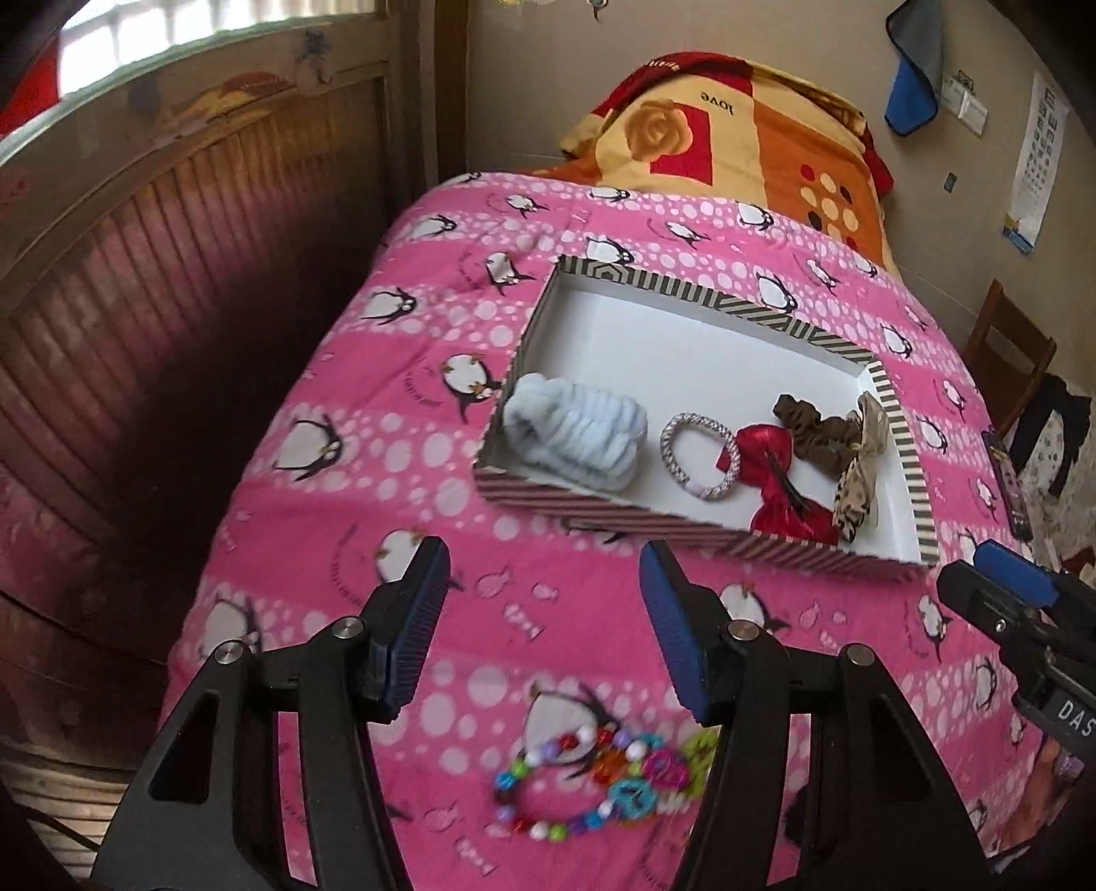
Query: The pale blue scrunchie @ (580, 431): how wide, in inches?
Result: Something like 2.1 in.
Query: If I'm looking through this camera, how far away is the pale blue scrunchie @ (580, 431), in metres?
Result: It's 0.232 m away.
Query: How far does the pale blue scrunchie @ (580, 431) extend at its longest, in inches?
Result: Looks like 3.1 in.
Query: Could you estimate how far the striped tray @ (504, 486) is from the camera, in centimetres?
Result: About 22.1 cm from the camera.
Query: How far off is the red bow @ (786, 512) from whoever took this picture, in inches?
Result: Around 9.2 in.
